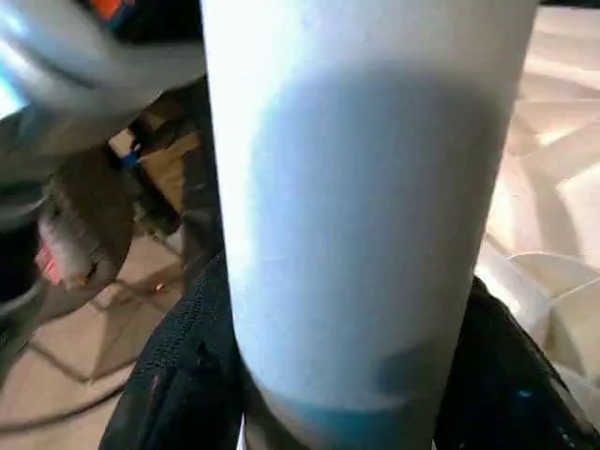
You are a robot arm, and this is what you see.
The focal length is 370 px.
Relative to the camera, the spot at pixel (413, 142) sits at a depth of 1.8in.
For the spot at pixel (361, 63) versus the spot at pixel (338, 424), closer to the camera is the spot at pixel (361, 63).
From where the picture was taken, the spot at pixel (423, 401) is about 2.7in away.
